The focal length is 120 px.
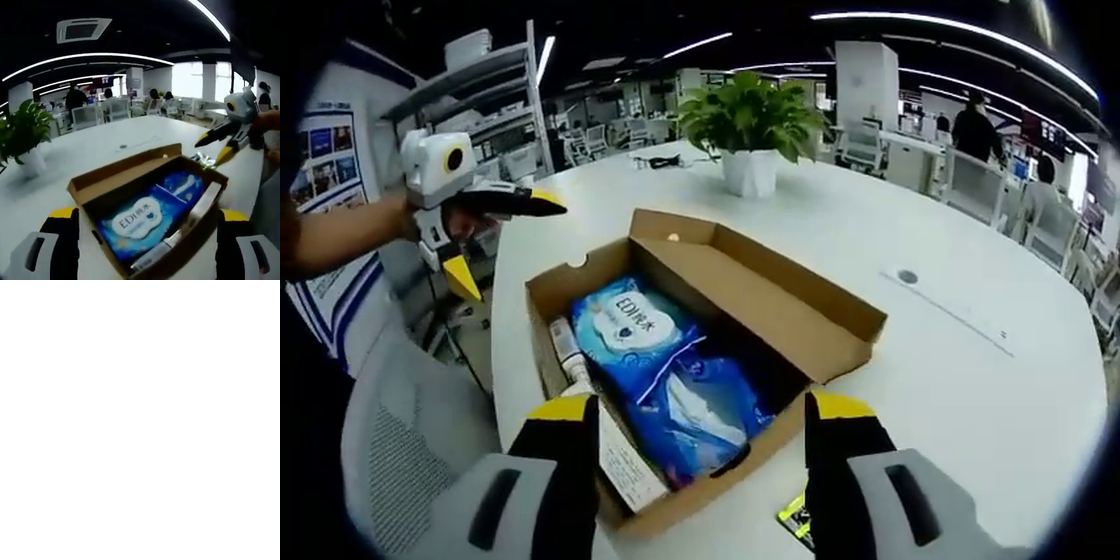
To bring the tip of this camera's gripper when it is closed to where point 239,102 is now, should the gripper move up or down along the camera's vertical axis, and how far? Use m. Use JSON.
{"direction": "up", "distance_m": 0.154}

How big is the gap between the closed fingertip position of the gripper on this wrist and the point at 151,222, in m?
0.12

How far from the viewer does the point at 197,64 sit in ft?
13.02

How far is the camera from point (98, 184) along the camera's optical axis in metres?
0.32

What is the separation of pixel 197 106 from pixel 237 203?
4748 mm

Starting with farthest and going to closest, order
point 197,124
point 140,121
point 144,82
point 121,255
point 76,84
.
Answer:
point 144,82
point 197,124
point 76,84
point 140,121
point 121,255

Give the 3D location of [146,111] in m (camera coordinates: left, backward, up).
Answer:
(-0.143, -2.959, 0.706)

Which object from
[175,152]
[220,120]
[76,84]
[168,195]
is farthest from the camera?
[76,84]

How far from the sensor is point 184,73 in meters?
4.54

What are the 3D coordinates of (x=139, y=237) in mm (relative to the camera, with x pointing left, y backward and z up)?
(5, -171, -172)

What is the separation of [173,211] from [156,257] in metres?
0.10

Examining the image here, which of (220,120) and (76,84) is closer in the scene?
(220,120)

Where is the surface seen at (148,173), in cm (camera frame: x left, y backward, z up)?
(-1.9, -27.3, -7.5)

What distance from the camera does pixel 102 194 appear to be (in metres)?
0.21

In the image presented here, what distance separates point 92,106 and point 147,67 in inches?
200.83

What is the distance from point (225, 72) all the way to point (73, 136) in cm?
493.1

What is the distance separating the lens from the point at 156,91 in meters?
2.78

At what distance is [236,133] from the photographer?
0.21 m

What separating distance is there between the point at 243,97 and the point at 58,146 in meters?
0.93

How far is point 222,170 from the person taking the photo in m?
0.39

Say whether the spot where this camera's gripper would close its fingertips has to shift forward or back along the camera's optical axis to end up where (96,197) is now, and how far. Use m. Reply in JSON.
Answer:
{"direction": "forward", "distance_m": 0.085}

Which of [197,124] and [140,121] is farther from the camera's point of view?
[197,124]

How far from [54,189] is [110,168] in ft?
0.74

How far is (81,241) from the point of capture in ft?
0.59

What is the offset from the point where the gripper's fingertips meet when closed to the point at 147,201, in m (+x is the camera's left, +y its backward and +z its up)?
(-0.008, -0.127, -0.070)

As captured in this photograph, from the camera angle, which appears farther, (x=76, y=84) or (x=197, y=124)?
(x=197, y=124)

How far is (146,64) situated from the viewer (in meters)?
5.29
